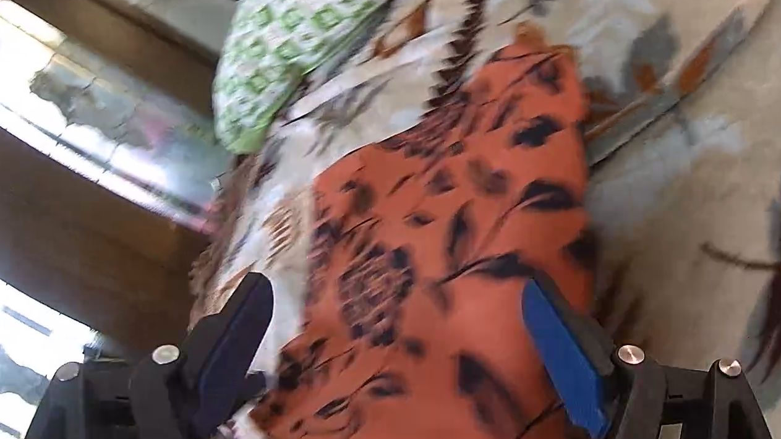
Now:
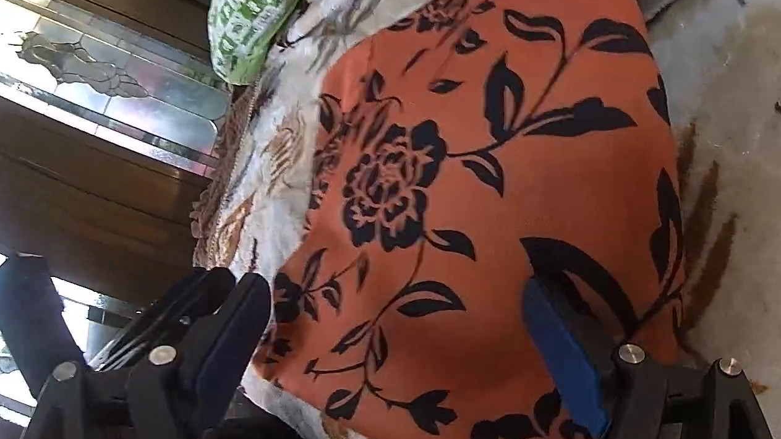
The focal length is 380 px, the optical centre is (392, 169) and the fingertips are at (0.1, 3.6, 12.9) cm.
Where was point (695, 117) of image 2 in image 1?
[630, 254]
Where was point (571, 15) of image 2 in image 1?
[516, 173]
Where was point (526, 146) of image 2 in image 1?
[469, 282]
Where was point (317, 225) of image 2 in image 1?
[317, 319]
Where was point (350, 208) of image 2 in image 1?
[345, 310]
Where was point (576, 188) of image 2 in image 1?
[498, 321]
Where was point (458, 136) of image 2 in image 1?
[427, 264]
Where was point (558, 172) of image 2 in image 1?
[487, 306]
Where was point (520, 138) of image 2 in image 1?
[467, 275]
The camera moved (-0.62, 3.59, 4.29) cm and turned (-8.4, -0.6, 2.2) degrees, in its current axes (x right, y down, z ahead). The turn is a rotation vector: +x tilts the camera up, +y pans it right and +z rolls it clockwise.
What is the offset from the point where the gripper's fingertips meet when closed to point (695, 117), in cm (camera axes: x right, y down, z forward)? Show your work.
In image 1: (630, 254)
Lens distortion: too large to triangulate
Depth ≈ 11.7 cm
Right of the camera ≈ 12.3 cm
Down from the camera ≈ -2.1 cm
From the fingertips = (right, down, depth) − fingertips = (12.3, -2.1, 11.7) − (0.1, 3.6, 12.9) = (12.2, -5.7, -1.2) cm
Between the fingers? no
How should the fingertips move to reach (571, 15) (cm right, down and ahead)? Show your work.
In image 1: (516, 173)
Lens distortion: too large to triangulate
Depth ≈ 12.9 cm
Right of the camera ≈ 7.0 cm
Down from the camera ≈ -6.1 cm
From the fingertips = (right, down, depth) − fingertips = (7.0, -6.1, 12.9) − (0.1, 3.6, 12.9) = (6.9, -9.7, 0.0) cm
Between the fingers? no
